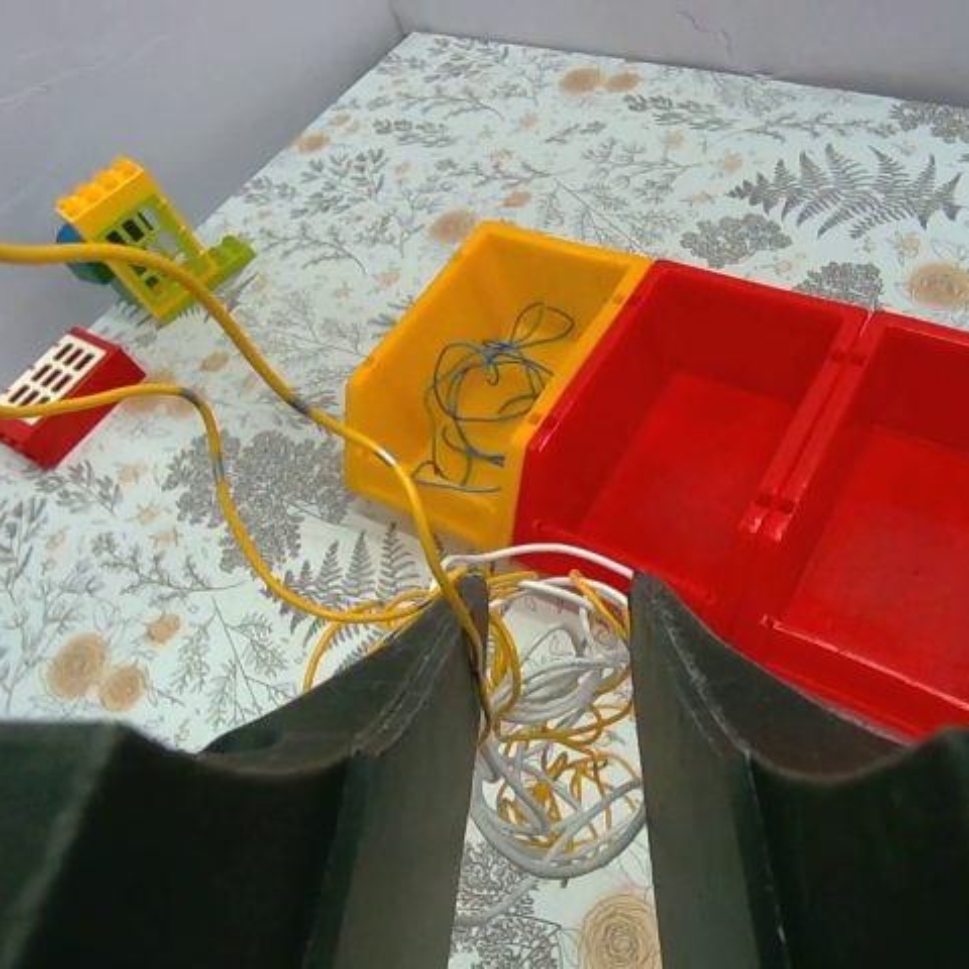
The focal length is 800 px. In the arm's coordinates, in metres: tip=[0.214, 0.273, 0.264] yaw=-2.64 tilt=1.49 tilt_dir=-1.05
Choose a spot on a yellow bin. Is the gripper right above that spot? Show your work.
Yellow bin: at (529, 297)
Spot straight below the gripper: (690, 855)
Offset right in the picture ~ -0.070 m
Offset up in the picture ~ 0.328 m
Picture right, in the arm's axes = (cos(yaw), sin(yaw)) = (cos(-2.64), sin(-2.64)) = (-0.877, -0.481)
Picture up, in the arm's axes = (-sin(yaw), cos(yaw)) = (0.481, -0.877)
Move = offset right * picture right + offset up * picture up = -0.070 * (-0.877, -0.481) + 0.328 * (0.481, -0.877) = (0.219, -0.254) m
Target = tip + move = (0.214, 0.273) + (0.219, -0.254) = (0.433, 0.019) m
Distance to move = sqrt(0.219**2 + (-0.254)**2) = 0.335 m
Lined up (within 0.02 m)? 0.335 >= 0.02, so no
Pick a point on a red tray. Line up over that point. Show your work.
Red tray: at (923, 560)
Spot straight below the gripper: (690, 855)
Offset right in the picture ~ 0.128 m
Offset up in the picture ~ 0.131 m
Picture right, in the arm's axes = (cos(yaw), sin(yaw)) = (cos(-2.64), sin(-2.64)) = (-0.877, -0.481)
Picture up, in the arm's axes = (-sin(yaw), cos(yaw)) = (0.481, -0.877)
Move = offset right * picture right + offset up * picture up = 0.128 * (-0.877, -0.481) + 0.131 * (0.481, -0.877) = (-0.049, -0.176) m
Target = tip + move = (0.214, 0.273) + (-0.049, -0.176) = (0.165, 0.097) m
Distance to move = sqrt((-0.049)**2 + (-0.176)**2) = 0.183 m
Lined up already (within 0.02 m)? 0.183 >= 0.02, so no
